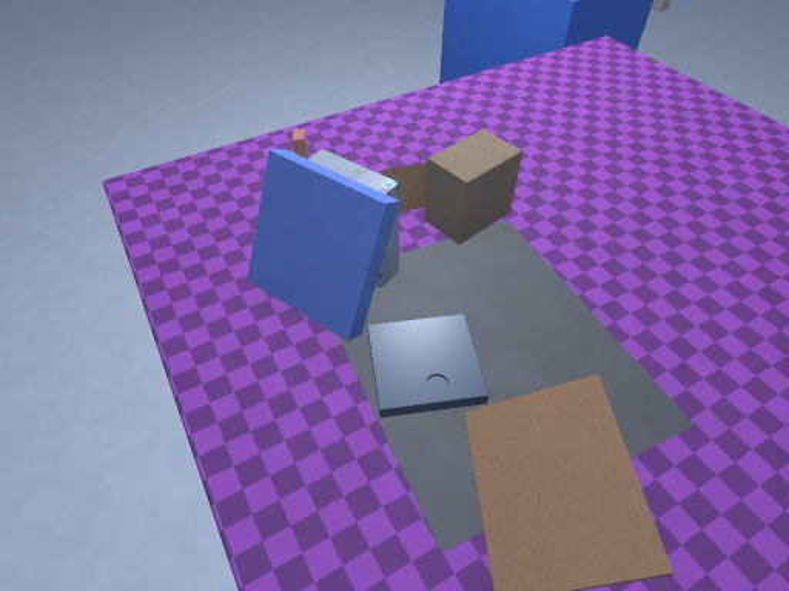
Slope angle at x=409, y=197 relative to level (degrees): 69°
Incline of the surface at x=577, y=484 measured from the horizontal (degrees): 26°
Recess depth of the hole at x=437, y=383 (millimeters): 4 mm
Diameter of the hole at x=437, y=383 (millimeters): 22 mm
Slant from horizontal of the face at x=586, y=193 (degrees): 0°
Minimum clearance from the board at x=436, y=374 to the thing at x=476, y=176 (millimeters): 123 mm
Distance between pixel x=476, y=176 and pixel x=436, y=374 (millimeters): 232 mm
